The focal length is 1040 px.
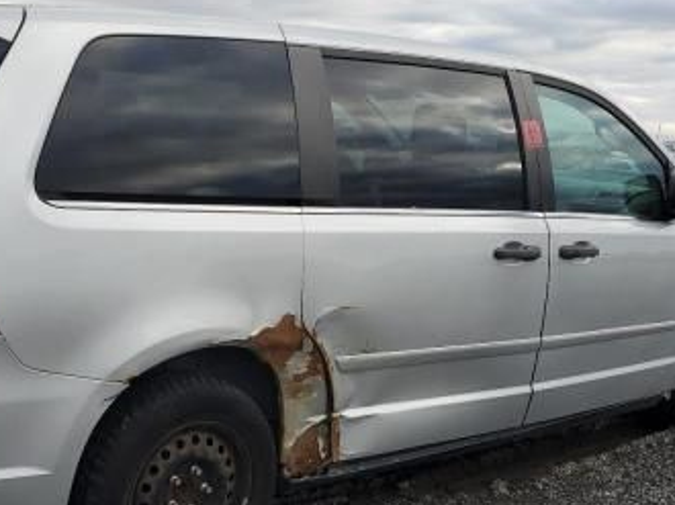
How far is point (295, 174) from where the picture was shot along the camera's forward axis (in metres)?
3.23

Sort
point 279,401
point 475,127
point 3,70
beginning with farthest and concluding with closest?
1. point 475,127
2. point 279,401
3. point 3,70

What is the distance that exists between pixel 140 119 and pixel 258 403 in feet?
3.09

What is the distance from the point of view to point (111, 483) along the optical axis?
2.78m

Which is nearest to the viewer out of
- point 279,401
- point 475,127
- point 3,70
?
point 3,70

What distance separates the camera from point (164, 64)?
9.95ft

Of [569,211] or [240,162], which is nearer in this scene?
[240,162]

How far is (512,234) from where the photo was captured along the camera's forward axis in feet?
12.6

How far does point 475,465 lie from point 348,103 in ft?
6.11

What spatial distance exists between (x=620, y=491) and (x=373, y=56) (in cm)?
212

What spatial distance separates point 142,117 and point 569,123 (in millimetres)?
2017

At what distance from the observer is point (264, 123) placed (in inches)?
126

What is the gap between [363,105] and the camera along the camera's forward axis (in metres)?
3.49

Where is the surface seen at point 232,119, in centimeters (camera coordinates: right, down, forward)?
(-32, -40, 313)

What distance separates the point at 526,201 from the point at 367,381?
3.31ft

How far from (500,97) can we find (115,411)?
199 cm

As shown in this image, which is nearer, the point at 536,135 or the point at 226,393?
the point at 226,393

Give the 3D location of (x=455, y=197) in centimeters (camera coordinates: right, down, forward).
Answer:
(41, -19, 370)

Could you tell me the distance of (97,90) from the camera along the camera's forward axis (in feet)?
9.39

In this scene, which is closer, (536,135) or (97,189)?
(97,189)

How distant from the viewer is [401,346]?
348 cm

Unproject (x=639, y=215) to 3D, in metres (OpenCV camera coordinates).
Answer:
(1.26, -0.15, 4.54)

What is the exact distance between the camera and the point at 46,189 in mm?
2675
